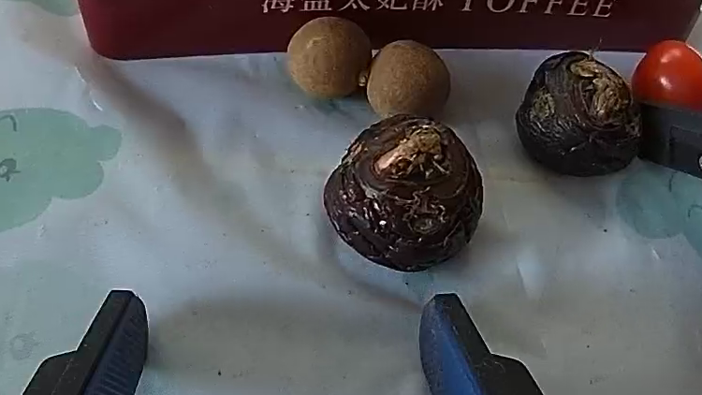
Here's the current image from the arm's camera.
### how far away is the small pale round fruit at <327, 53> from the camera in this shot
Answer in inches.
Close to 6.0 inches.

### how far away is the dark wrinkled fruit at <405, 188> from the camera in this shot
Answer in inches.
Close to 4.9 inches.

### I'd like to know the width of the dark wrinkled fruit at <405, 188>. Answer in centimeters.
My estimate is 3.5 centimeters.

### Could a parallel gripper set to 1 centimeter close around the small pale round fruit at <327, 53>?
No

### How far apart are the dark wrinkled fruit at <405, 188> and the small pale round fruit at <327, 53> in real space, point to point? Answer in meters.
About 0.048 meters, straight-line.

